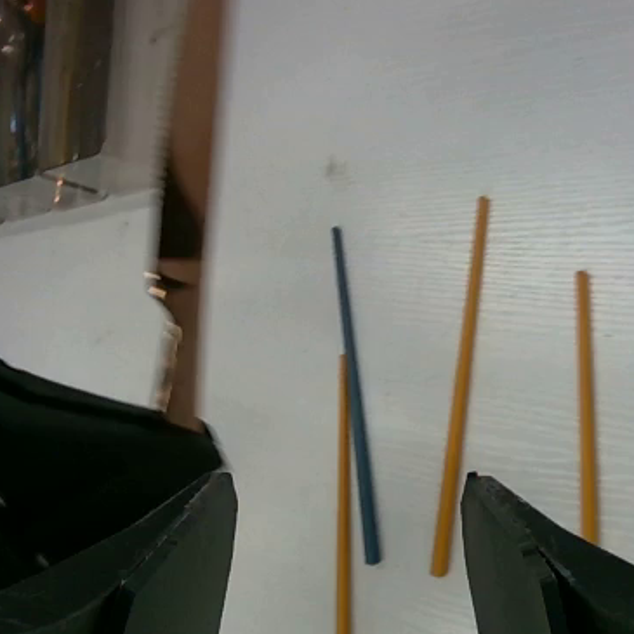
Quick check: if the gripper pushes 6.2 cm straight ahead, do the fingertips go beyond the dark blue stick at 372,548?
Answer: nope
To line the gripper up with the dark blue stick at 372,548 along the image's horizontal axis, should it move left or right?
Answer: right
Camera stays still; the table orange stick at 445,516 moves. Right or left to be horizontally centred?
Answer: left
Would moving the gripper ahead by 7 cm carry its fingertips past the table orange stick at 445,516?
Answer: nope
